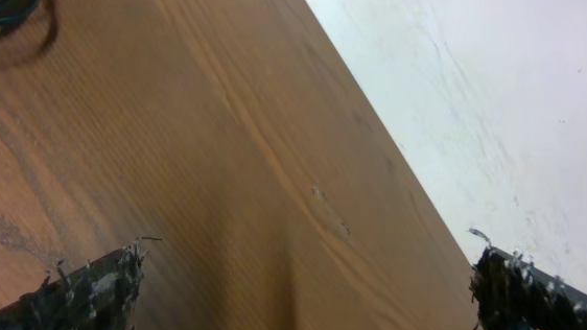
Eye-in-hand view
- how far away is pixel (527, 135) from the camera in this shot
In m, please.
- 0.538 m.
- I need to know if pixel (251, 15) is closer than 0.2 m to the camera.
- No.
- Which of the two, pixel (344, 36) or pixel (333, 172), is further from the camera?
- Pixel (344, 36).
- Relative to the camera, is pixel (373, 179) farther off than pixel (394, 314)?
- Yes.
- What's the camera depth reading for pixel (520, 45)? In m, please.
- 0.492 m.
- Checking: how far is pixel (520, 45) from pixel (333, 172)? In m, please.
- 0.353 m.
